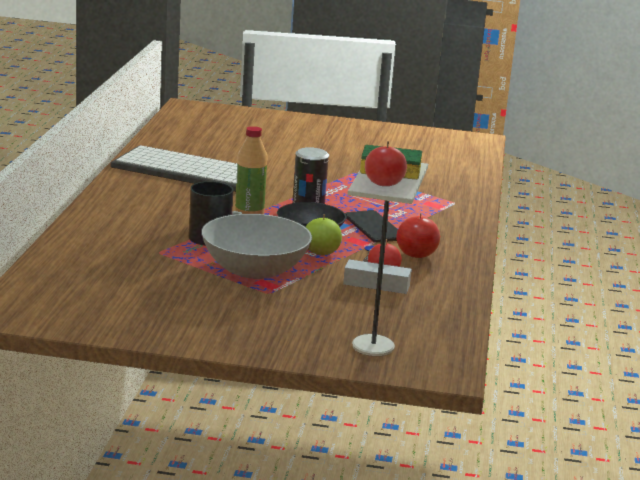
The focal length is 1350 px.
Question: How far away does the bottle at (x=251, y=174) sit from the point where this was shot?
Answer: 2.61 metres.

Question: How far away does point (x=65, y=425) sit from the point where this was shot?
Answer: 2.91 metres.

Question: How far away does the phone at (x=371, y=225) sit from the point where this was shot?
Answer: 2.63 metres.

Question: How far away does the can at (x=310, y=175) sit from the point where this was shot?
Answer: 2.65 metres.

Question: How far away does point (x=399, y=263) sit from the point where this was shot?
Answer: 2.42 metres.

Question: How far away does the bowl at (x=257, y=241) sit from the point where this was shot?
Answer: 2.47 metres.

